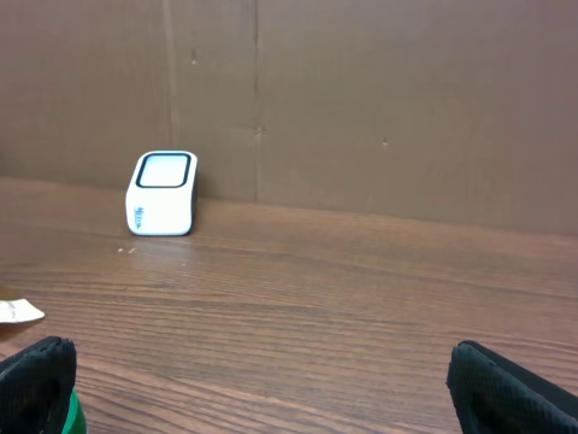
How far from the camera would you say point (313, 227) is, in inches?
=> 23.0 inches.
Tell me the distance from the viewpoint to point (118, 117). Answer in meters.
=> 0.647 meters.
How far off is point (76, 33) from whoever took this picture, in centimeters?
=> 60.1 centimeters.
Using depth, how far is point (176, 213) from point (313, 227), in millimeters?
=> 200 millimeters.
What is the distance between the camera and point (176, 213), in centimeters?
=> 52.3 centimeters.
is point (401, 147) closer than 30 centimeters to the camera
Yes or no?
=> No.
